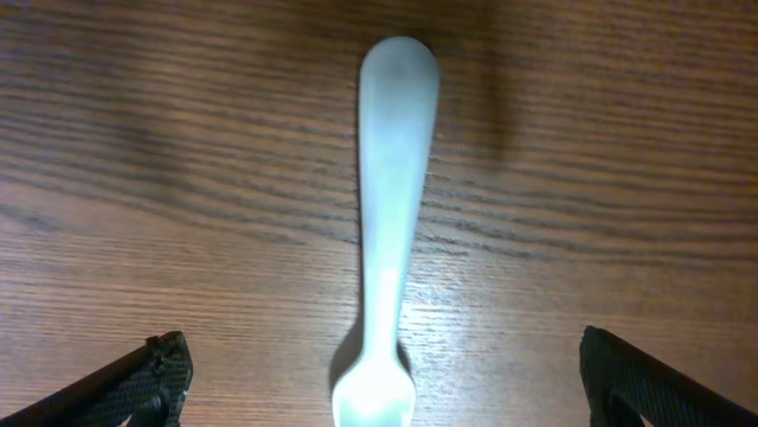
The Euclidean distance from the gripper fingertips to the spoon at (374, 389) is 6 centimetres.
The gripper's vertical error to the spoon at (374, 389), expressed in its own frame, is 5 centimetres down.
